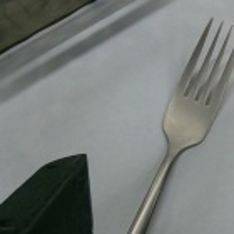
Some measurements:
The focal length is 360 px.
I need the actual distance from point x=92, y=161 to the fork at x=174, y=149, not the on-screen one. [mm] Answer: Roughly 39 millimeters.
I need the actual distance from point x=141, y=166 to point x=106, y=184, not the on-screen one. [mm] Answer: Roughly 18 millimeters.
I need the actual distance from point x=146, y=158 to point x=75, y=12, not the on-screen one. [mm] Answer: Roughly 90 millimeters.
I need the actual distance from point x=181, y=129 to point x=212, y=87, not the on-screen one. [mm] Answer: Roughly 30 millimeters.
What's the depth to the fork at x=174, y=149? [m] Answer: Depth: 0.172 meters.
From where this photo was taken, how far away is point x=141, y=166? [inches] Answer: Around 6.7 inches.
